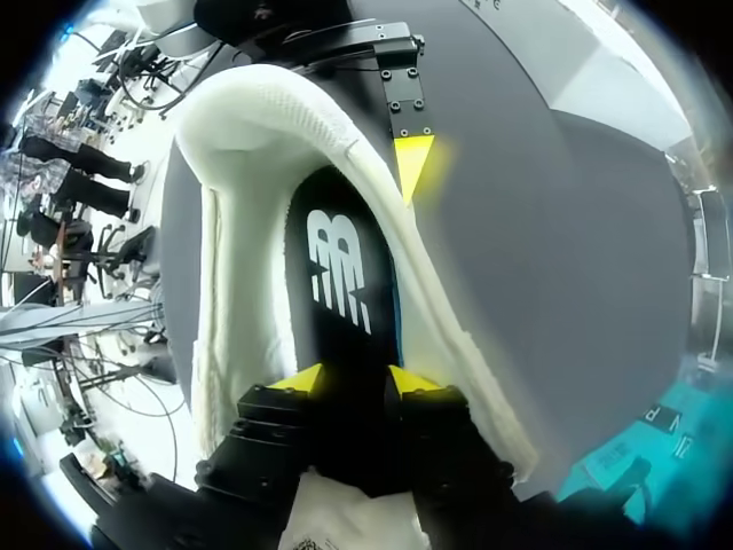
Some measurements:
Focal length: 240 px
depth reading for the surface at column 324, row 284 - 119 mm.
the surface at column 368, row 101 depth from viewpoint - 112 mm.
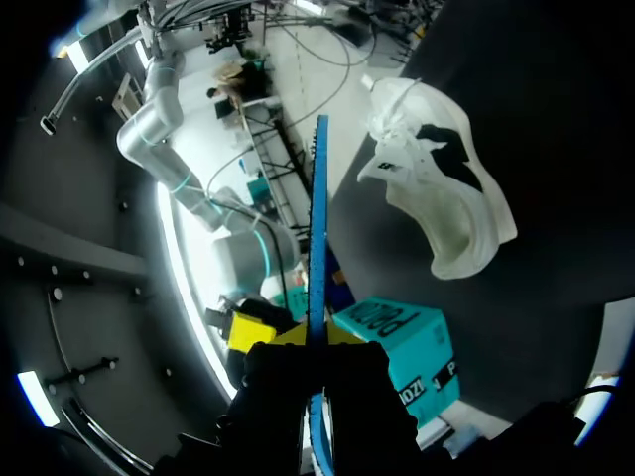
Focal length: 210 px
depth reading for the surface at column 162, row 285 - 2558 mm.
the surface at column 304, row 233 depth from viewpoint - 3173 mm.
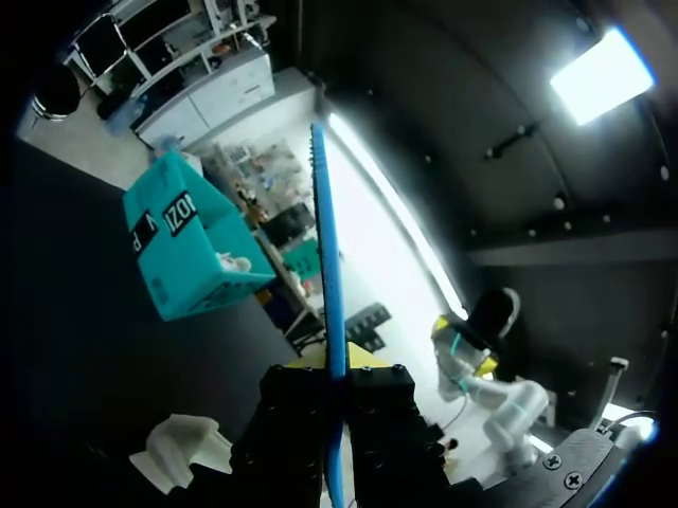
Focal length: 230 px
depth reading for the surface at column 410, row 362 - 3088 mm.
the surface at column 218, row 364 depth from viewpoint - 368 mm.
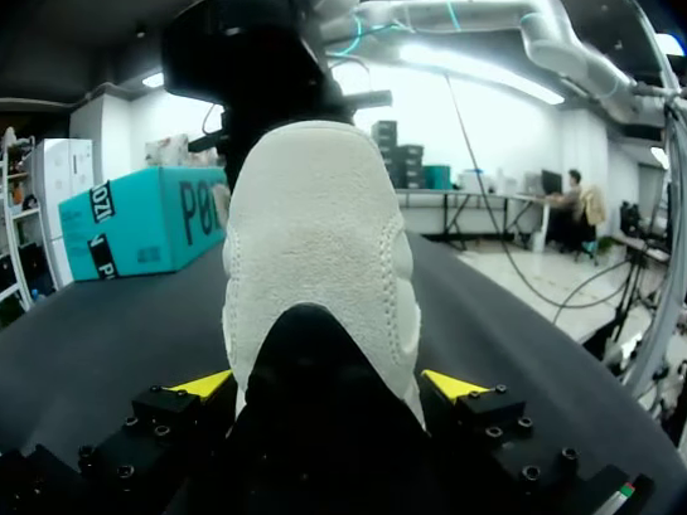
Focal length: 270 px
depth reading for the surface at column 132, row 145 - 2575 mm.
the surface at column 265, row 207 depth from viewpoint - 84 mm.
